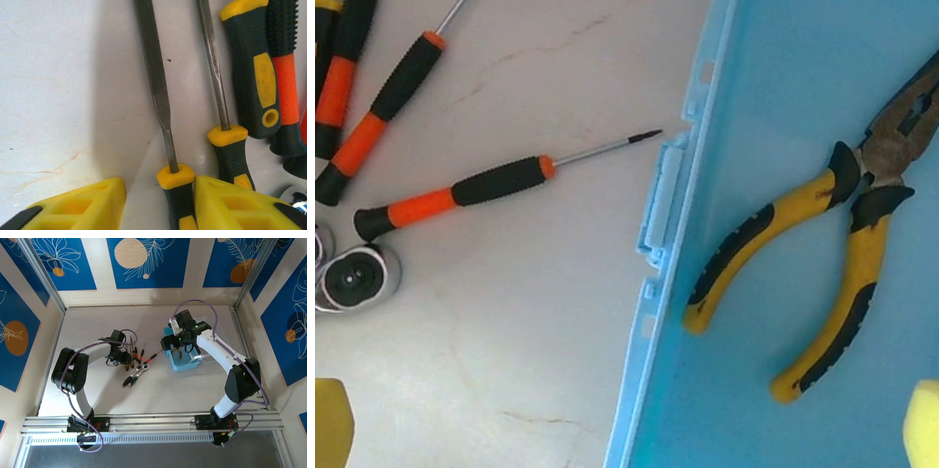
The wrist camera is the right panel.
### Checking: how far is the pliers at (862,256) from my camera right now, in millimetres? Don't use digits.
Two hundred sixteen millimetres

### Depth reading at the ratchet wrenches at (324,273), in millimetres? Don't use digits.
Two hundred fifty-three millimetres

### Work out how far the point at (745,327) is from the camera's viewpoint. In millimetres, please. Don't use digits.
Two hundred thirty-three millimetres

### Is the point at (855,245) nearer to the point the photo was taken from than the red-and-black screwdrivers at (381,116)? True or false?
True

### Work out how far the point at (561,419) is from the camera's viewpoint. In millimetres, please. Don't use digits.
Two hundred fifty-two millimetres

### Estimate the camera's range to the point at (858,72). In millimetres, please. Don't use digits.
Two hundred twenty-three millimetres

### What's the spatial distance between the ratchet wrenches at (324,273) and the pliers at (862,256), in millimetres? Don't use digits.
Two hundred thirty-one millimetres

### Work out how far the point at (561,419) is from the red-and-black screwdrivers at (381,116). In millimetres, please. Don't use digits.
One hundred sixty millimetres

